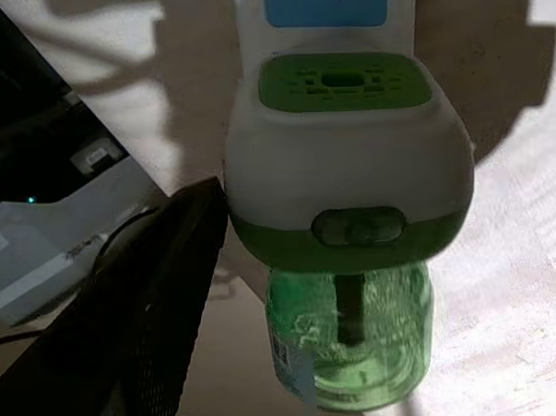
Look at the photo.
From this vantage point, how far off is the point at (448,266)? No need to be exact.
0.25 metres
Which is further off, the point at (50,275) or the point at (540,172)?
the point at (50,275)
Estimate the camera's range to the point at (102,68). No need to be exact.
0.23 metres
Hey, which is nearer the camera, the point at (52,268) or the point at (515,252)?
the point at (515,252)
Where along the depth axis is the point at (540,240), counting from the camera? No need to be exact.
0.24 metres
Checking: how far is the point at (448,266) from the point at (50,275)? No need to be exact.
0.79 metres
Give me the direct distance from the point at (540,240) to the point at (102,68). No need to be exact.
0.19 metres
